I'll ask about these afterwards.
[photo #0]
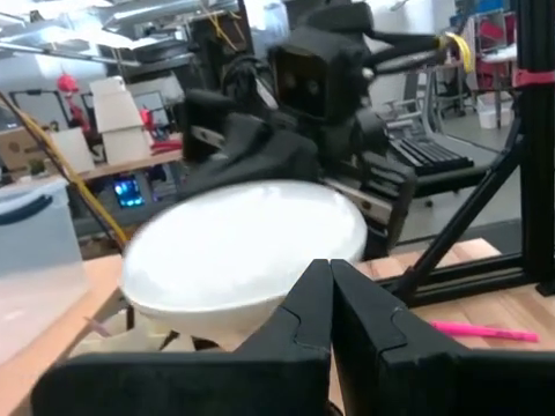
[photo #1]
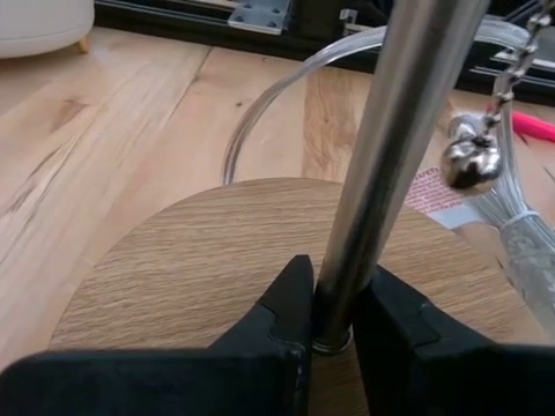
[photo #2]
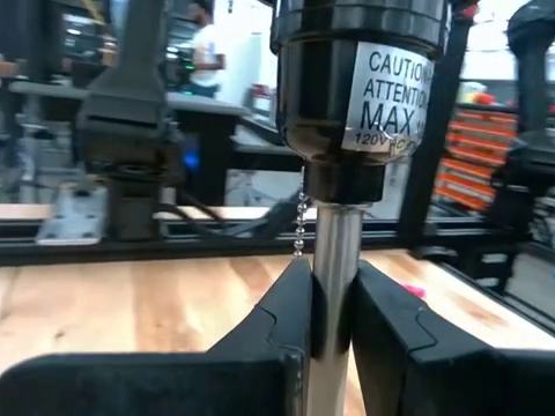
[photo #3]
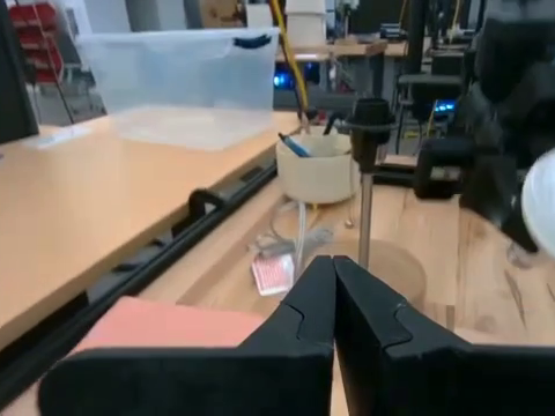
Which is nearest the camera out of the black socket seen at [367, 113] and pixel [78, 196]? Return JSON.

{"answer": "black socket seen at [367, 113]"}

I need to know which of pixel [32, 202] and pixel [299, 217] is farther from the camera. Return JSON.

{"answer": "pixel [32, 202]"}

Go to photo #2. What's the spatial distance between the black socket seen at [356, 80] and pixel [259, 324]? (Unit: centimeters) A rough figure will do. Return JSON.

{"answer_cm": 5}

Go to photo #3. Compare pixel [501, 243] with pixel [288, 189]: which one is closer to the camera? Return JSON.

{"answer": "pixel [501, 243]"}

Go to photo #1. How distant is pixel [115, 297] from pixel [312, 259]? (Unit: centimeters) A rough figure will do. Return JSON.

{"answer_cm": 6}

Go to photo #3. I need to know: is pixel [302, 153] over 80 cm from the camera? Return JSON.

{"answer": false}

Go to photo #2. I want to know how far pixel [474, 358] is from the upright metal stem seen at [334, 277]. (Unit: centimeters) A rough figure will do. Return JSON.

{"answer_cm": 4}

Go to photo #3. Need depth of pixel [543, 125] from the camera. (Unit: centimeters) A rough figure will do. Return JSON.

{"answer_cm": 29}

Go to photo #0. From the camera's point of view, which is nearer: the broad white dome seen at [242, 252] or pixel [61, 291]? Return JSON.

{"answer": "broad white dome seen at [242, 252]"}

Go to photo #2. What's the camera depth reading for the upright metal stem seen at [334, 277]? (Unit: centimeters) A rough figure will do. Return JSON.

{"answer_cm": 9}

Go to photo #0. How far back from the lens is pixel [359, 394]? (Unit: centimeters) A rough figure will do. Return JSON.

{"answer_cm": 8}

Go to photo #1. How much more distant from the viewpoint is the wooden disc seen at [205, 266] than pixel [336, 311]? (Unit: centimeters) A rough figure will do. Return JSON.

{"answer_cm": 3}

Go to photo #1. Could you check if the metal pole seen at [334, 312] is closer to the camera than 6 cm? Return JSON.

{"answer": false}

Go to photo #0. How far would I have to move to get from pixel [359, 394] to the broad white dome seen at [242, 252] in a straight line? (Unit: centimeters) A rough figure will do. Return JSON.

{"answer_cm": 7}

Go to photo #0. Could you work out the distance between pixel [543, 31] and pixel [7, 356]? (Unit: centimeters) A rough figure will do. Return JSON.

{"answer_cm": 97}

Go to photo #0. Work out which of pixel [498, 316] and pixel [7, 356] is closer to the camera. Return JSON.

{"answer": "pixel [498, 316]"}

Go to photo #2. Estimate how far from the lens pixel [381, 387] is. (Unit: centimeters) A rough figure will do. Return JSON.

{"answer_cm": 7}

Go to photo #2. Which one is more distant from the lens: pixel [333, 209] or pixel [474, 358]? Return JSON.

{"answer": "pixel [333, 209]"}

